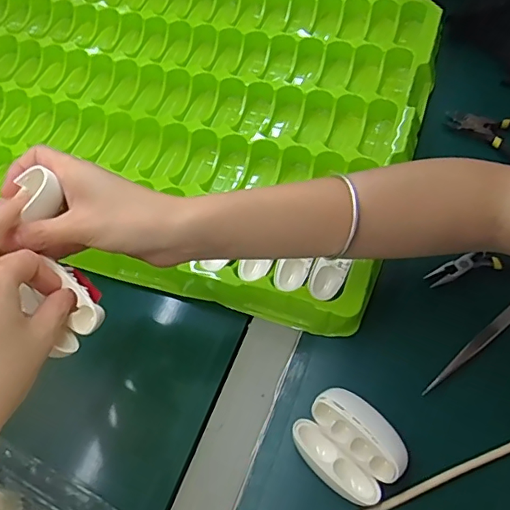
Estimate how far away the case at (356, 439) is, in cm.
34.1
